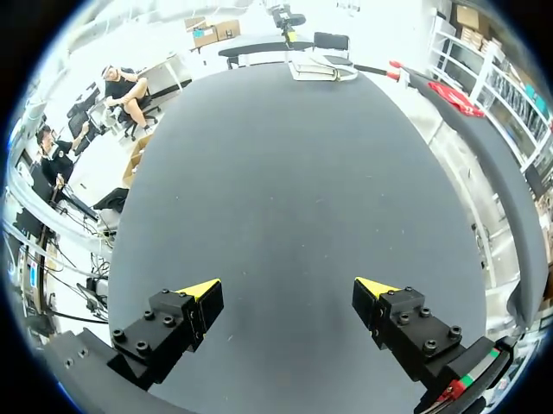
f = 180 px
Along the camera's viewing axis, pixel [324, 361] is 16 cm out.
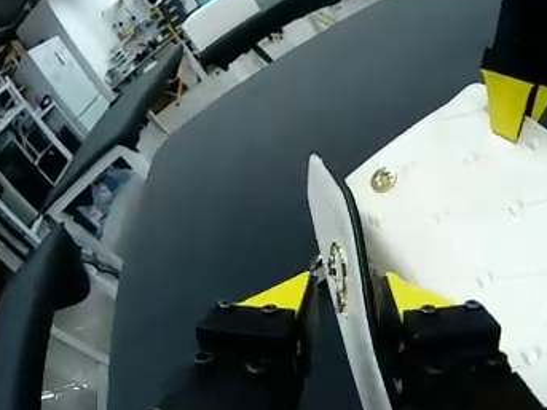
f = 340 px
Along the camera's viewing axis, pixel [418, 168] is 19 cm out.
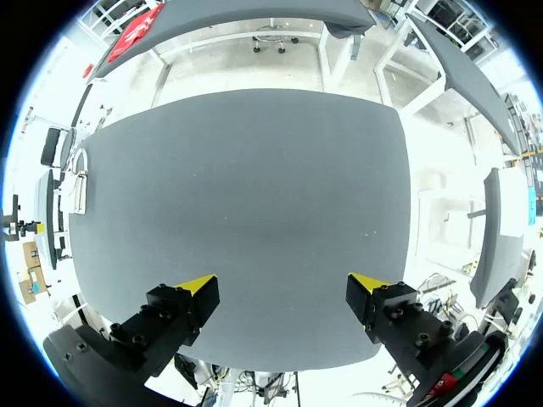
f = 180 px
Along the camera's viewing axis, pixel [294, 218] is 33 cm out.
